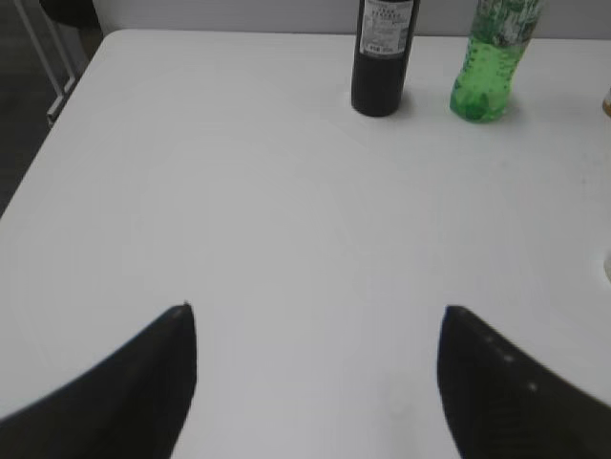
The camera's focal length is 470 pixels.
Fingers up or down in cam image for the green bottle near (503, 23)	up
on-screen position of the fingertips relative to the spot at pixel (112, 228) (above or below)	below
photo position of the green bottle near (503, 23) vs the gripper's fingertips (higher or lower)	higher
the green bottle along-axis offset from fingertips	39 centimeters
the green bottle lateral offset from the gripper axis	right by 18 centimeters
